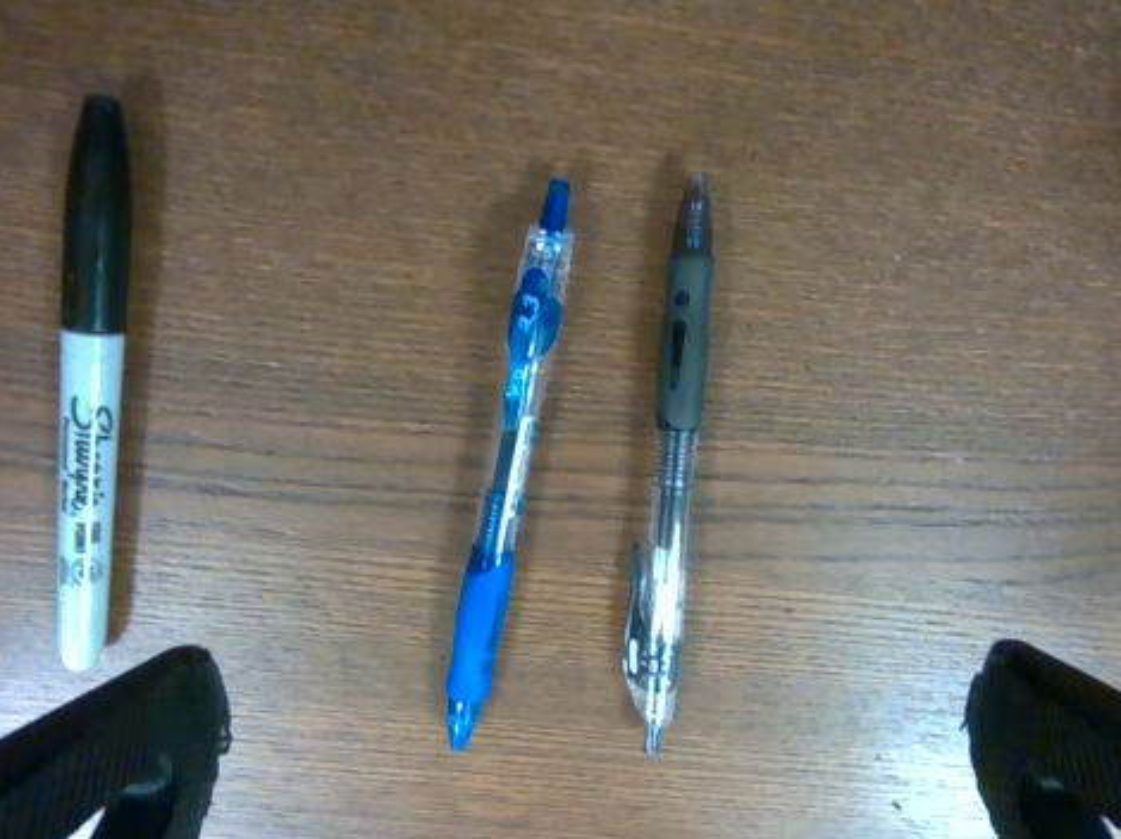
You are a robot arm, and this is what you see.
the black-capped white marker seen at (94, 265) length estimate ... 13.5 centimetres
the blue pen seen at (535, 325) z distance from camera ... 17.1 centimetres
